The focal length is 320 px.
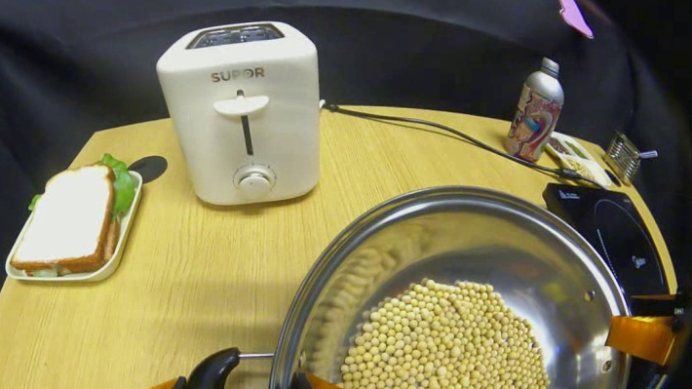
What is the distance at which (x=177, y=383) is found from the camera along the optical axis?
98mm

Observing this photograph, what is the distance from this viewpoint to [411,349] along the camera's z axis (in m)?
0.18

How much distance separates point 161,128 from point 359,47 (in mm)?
353

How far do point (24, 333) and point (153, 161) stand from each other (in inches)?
10.26

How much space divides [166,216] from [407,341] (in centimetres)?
23.8

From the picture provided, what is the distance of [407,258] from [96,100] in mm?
547

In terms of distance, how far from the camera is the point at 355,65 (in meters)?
0.51

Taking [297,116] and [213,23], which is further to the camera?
[213,23]

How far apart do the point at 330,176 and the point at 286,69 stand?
0.505ft

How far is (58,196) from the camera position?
20.1 cm

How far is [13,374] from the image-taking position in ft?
0.29

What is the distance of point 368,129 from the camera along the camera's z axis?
0.42 meters

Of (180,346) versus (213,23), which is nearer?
(180,346)

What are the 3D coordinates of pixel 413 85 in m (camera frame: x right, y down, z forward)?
(0.141, -0.236, 0.558)

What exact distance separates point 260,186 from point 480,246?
18.5 centimetres

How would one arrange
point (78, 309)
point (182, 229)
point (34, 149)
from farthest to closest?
point (34, 149) > point (182, 229) > point (78, 309)

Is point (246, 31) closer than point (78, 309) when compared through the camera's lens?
No

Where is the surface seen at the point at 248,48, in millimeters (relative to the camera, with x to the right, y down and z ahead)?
(-57, -120, 191)

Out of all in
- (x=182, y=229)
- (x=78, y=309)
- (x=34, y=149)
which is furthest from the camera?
(x=34, y=149)

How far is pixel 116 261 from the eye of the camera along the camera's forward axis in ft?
0.63

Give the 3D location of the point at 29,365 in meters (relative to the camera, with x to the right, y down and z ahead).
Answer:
(-0.227, 0.137, 0.104)

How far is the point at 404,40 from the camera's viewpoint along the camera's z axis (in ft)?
1.62

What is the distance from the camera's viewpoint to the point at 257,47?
19.4 centimetres
